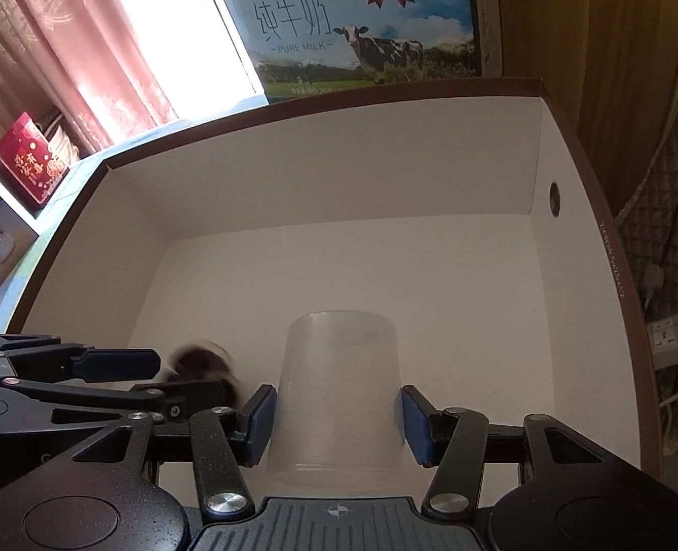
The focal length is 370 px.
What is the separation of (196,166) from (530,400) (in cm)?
28.7

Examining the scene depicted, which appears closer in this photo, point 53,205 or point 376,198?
point 376,198

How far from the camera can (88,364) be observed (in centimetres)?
16.5

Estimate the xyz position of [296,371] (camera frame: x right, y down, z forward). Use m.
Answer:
(-0.015, 0.034, 0.130)

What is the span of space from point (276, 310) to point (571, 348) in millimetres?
204

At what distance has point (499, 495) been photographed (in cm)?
16.9

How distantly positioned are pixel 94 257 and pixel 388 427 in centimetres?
27.9

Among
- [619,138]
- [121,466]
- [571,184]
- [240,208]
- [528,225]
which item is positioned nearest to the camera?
[121,466]

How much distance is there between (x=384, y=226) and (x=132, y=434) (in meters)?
0.25

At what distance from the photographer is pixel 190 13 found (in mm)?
1196

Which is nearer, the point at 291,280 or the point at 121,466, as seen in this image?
the point at 121,466

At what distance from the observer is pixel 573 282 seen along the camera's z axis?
167 mm

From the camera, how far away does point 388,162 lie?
9.96 inches

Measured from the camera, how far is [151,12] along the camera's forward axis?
3.526ft

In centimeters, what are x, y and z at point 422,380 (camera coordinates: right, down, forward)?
(5.2, 6.4, 22.4)

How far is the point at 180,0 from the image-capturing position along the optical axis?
113.4 centimetres

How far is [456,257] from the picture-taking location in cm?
26.7

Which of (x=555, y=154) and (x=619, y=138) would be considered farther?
(x=619, y=138)

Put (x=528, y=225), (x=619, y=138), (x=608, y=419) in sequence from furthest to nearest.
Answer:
(x=619, y=138), (x=528, y=225), (x=608, y=419)

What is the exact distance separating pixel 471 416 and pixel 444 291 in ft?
0.57

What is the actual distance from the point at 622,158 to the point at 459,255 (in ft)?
1.88

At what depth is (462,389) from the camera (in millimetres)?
214

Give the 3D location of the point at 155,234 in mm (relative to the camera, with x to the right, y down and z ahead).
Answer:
(-183, -43, 347)
